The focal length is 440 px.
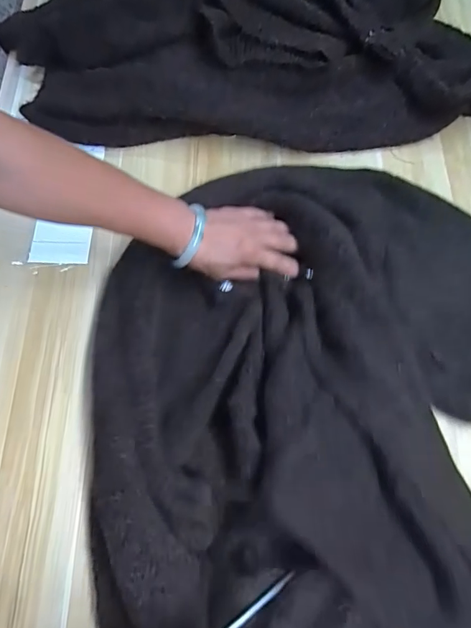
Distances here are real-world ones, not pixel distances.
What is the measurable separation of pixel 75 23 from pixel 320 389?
54.9 cm

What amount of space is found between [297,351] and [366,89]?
0.364 metres

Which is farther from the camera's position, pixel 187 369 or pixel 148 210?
pixel 187 369

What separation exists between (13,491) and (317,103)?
573 mm

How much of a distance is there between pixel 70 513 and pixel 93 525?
0.036m

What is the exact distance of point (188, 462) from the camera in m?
0.431

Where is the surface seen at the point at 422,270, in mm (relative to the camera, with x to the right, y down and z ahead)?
(204, -50, 504)

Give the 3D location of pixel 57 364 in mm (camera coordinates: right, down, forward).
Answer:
(-199, 55, 475)

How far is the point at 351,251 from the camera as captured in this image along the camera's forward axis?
1.498 feet

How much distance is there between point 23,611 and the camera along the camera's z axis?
0.402 m

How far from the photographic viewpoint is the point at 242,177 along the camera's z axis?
546mm

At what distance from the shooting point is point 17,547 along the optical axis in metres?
0.426

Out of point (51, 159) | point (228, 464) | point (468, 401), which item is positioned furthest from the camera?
point (468, 401)

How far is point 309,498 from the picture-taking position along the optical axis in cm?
39.3

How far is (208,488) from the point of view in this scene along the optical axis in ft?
1.393

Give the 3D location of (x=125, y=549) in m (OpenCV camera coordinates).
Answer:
(-0.095, 0.200, 0.383)

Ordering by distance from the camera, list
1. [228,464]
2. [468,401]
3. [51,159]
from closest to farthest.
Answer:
[51,159]
[228,464]
[468,401]

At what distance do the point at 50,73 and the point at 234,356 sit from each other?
0.469 m

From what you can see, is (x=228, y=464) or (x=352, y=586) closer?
(x=352, y=586)

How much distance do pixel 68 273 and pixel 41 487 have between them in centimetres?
23.7

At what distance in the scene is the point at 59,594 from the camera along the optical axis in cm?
41.1

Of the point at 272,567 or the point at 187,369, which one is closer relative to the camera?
the point at 272,567

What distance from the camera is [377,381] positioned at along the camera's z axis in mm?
418
